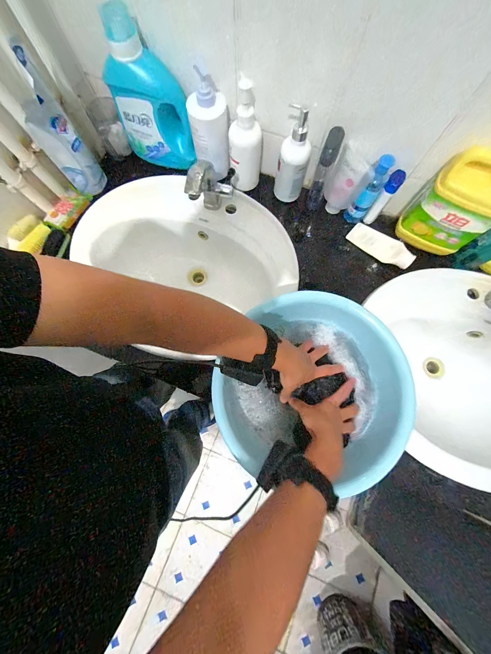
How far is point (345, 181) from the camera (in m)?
0.552
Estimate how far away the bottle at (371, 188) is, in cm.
55.0
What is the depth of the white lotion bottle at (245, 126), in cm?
55.6
